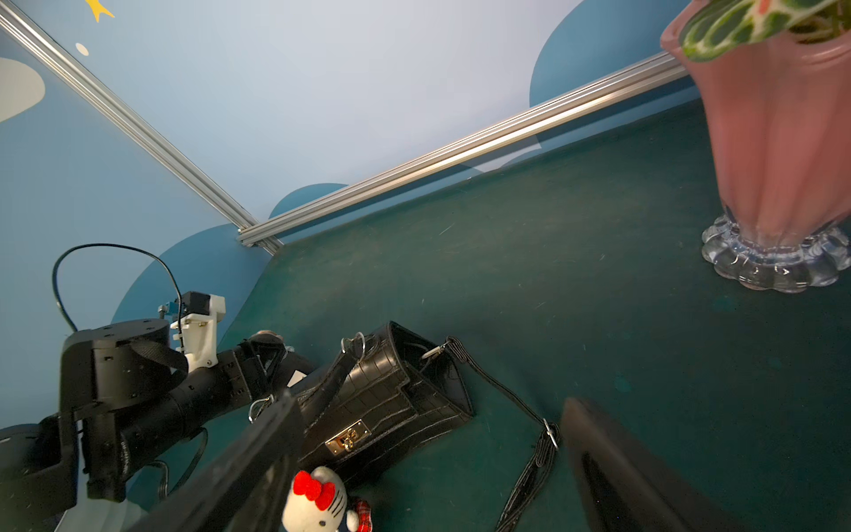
Horizontally, the bag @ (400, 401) is offset from the gripper to the left.
The approach-axis offset between the TCP and the bag is 12.7 cm.
